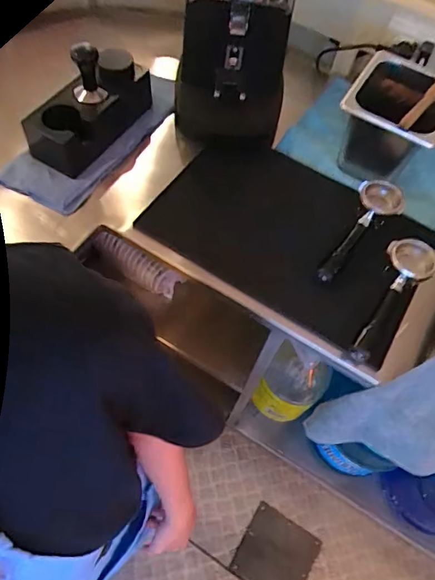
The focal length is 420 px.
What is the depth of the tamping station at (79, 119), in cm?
71.5
